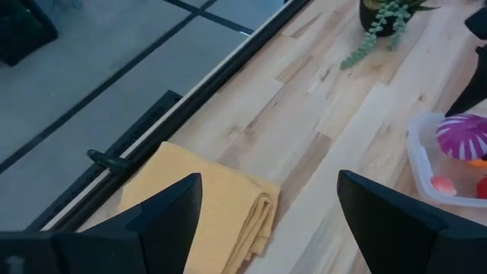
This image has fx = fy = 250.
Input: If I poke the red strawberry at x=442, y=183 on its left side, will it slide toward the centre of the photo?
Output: No
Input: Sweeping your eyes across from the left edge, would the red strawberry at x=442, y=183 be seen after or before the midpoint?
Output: After
